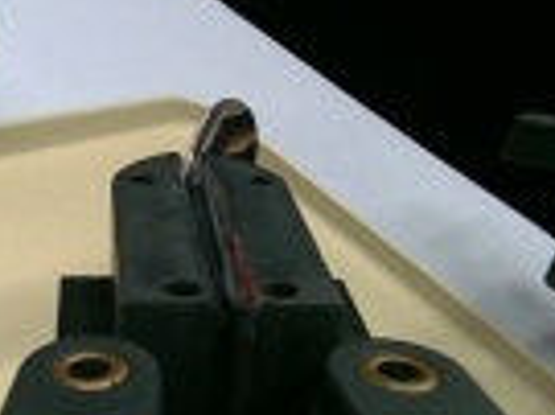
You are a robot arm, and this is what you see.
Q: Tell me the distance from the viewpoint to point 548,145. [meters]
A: About 0.439 m.
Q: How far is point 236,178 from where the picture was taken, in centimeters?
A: It's roughly 11.5 cm from the lens.
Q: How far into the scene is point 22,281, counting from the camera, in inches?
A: Maybe 11.3 in.
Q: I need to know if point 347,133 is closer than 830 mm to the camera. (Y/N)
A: Y
